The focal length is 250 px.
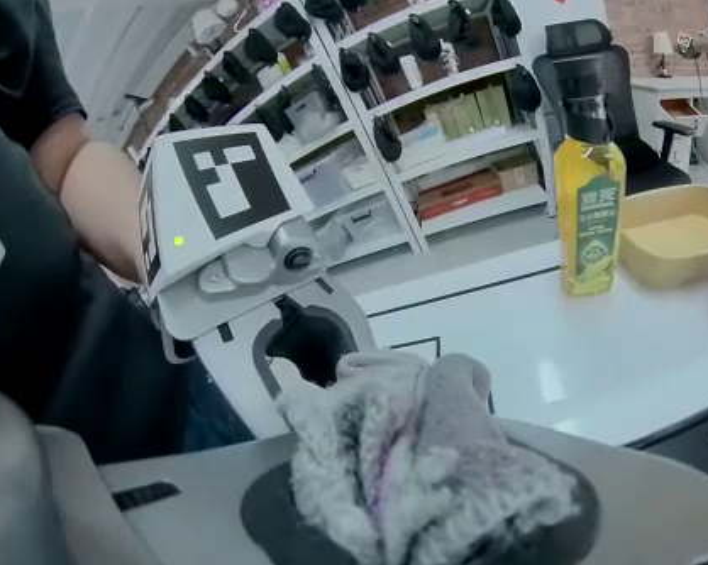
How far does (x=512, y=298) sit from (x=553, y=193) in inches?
66.01

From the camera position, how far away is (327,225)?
2.138 meters

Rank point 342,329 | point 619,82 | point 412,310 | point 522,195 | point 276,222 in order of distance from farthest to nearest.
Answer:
point 522,195 → point 619,82 → point 412,310 → point 342,329 → point 276,222

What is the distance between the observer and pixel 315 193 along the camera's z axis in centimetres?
186.7

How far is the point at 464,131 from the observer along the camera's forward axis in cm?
153.2

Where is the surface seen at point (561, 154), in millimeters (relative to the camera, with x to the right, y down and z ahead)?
(151, -101, 141)

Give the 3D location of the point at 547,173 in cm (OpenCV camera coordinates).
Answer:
(121.4, -74.0, 127.8)

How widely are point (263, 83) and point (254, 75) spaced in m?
0.100

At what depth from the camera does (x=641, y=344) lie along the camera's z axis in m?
0.126

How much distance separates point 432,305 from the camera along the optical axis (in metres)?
0.310

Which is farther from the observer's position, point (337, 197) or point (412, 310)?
point (337, 197)

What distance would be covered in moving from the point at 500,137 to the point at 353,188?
106.6cm

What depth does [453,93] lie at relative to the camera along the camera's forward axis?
4.657ft

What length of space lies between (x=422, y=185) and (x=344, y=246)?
0.877 metres

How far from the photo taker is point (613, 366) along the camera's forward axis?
0.134m

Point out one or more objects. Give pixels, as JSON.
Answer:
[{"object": "grey cloth", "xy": [420, 467]}]

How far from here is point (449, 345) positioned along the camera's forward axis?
0.833ft

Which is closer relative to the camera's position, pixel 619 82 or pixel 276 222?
pixel 276 222
